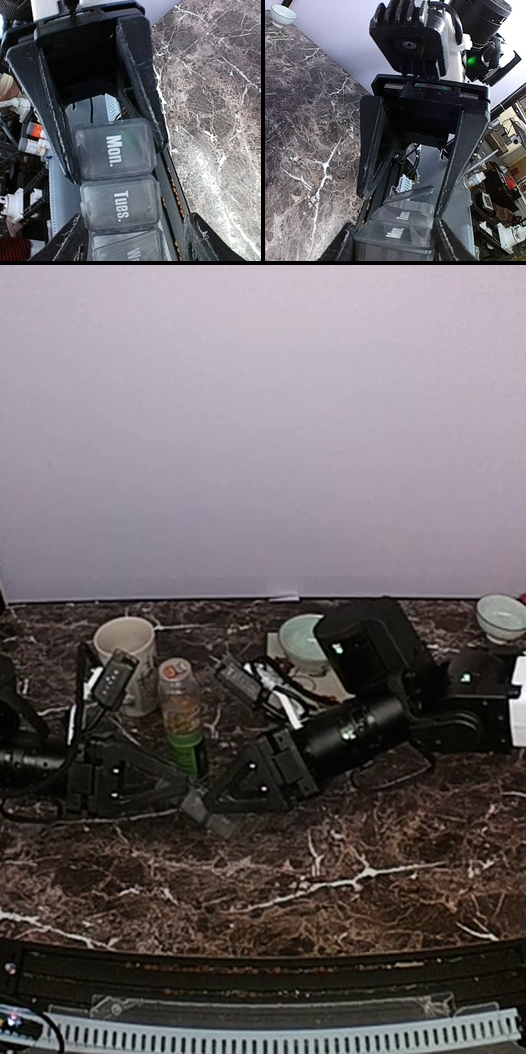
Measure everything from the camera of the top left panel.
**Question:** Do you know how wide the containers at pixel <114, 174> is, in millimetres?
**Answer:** 27

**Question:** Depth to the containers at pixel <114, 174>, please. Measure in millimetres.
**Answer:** 93

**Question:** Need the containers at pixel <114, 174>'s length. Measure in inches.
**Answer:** 1.5

